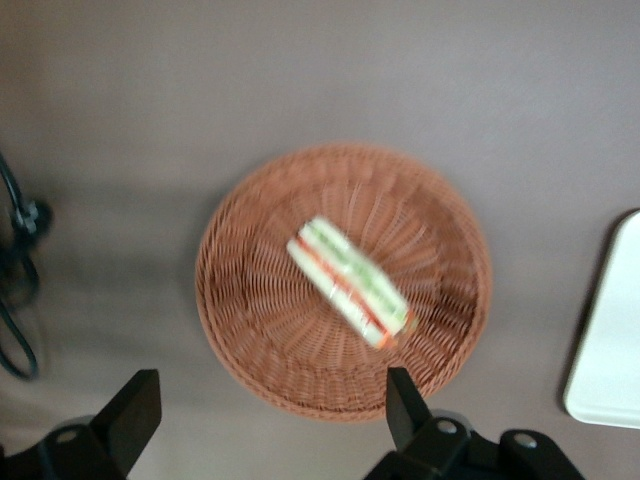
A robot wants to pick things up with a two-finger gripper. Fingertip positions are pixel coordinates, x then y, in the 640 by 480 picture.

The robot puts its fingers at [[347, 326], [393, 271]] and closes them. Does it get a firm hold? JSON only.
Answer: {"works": true}

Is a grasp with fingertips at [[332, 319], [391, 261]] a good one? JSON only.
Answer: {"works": true}

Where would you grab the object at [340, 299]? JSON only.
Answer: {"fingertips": [[331, 322], [377, 248]]}

